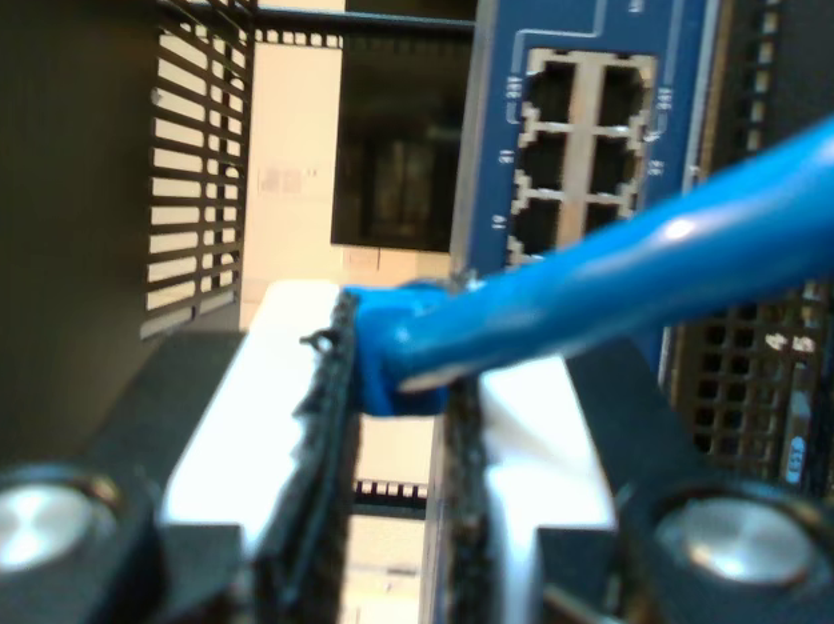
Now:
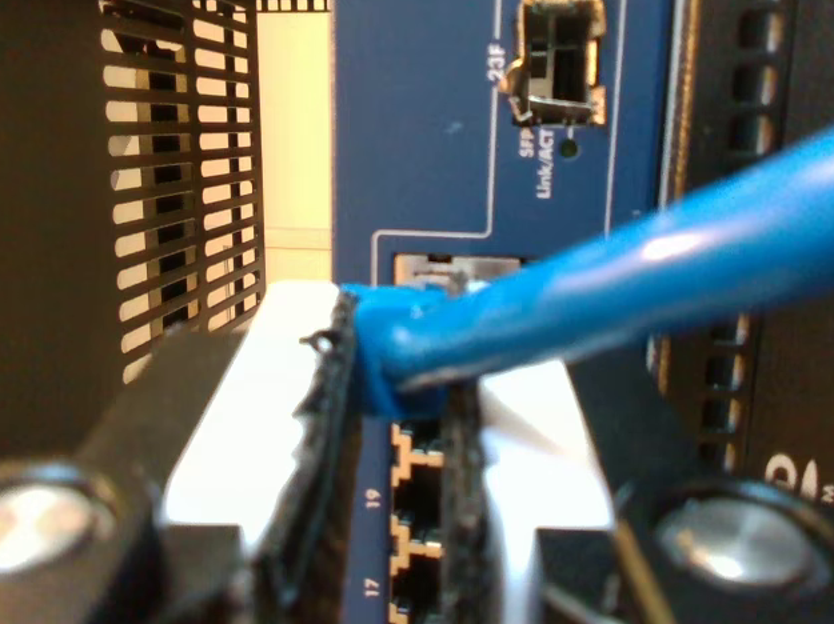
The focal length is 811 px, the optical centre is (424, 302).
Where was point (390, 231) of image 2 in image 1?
[585, 36]
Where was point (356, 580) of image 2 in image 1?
hidden
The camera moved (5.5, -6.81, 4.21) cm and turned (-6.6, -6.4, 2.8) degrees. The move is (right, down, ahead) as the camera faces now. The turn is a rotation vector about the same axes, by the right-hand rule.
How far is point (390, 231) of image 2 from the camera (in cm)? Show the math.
In image 1: (585, 36)
Lens distortion: small
With the camera's turn undone = (585, 36) rotated by (6.6, 6.4, -2.8) degrees = (675, -92)
Parallax in y = -92 - 231 = -323 px
Pixels from centre = -92 - 302 = -394 px
Depth = (focal length × move down - pixels from centre × move ahead) / parallax = (811 × (-6.81) - (-394) × 4.21) / (-323) = (-5522.91 - (-1658.74)) / (-323) = -3864.17 / (-323) = 12.0 cm
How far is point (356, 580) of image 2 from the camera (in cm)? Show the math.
In image 1: hidden, so can't triangulate
Depth ≈ 13.6 cm
